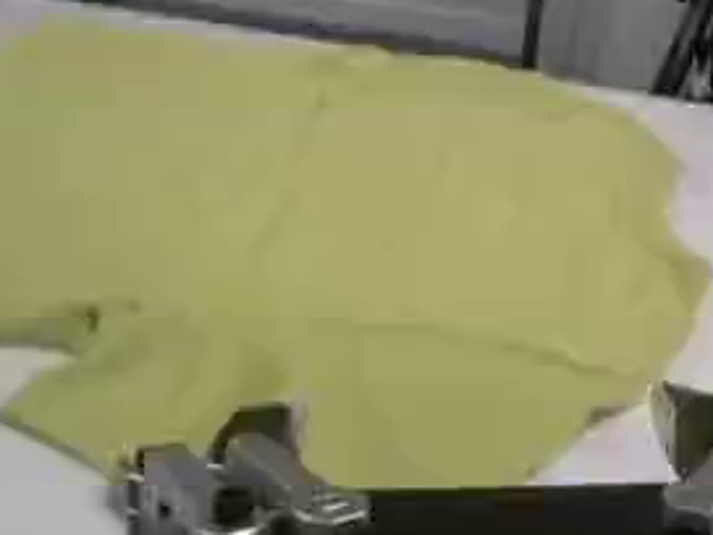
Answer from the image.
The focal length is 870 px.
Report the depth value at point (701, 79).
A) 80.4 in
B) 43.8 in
B
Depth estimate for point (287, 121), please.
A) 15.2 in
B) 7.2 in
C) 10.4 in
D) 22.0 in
D
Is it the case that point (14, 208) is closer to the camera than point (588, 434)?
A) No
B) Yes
A
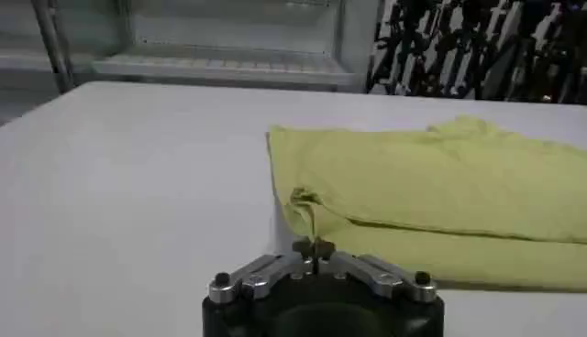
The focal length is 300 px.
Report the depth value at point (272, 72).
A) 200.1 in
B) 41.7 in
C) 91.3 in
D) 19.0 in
B
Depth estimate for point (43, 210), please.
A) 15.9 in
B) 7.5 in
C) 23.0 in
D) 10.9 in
D
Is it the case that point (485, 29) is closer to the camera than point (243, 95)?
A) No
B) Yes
A
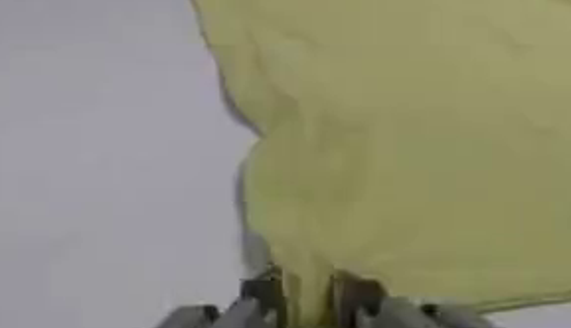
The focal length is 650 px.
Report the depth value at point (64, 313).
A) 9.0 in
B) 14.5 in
A
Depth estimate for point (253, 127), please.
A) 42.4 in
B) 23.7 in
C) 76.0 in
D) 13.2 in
D
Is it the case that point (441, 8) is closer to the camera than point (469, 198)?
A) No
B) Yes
A
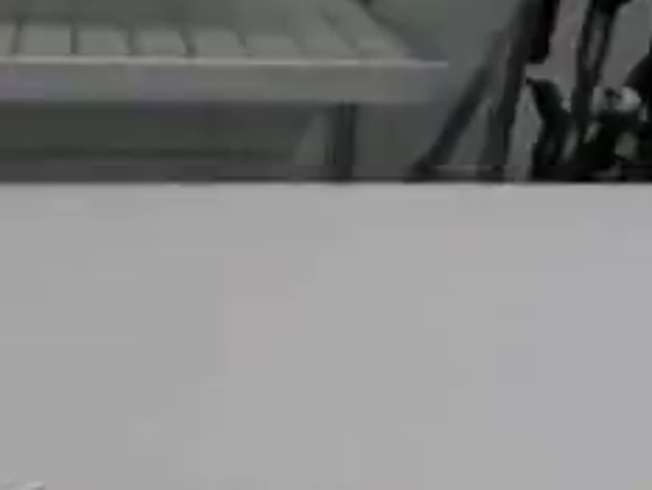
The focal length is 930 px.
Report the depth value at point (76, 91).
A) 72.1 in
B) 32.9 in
B
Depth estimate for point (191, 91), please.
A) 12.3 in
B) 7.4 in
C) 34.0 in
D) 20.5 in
C
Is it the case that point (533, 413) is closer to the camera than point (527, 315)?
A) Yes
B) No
A
